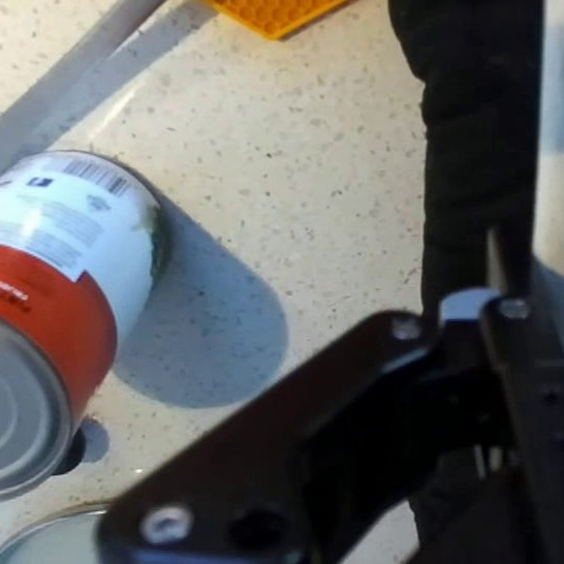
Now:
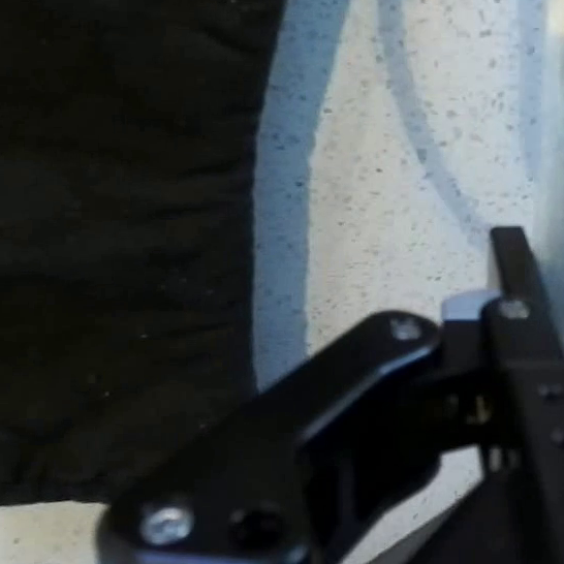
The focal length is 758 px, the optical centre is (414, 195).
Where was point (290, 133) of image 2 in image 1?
out of view
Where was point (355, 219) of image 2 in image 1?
out of view
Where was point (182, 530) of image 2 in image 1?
on the gripper
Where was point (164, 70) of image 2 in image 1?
out of view
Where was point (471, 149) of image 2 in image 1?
out of view
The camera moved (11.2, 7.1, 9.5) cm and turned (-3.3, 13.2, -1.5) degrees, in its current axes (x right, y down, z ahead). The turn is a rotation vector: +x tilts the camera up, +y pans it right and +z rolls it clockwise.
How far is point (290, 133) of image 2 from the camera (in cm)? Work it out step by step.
Same point in image 1: out of view, so can't triangulate
Depth ≈ 28.5 cm
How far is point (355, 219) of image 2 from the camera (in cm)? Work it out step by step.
Same point in image 1: out of view, so can't triangulate
Depth ≈ 30.9 cm
